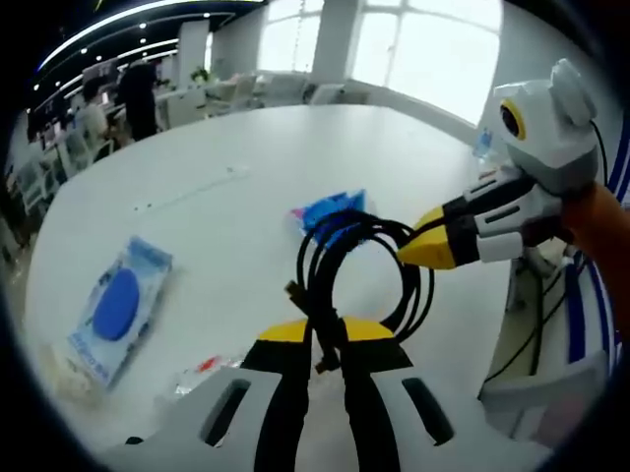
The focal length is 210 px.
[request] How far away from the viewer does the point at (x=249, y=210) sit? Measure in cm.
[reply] 33 centimetres
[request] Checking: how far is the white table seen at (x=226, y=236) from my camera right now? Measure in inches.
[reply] 11 inches
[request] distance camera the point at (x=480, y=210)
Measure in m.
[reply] 0.13 metres
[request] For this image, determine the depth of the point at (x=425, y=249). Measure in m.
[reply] 0.13 metres
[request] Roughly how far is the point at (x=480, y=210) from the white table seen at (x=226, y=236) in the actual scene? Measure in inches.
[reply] 12 inches
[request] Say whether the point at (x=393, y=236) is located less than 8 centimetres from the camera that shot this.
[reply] no
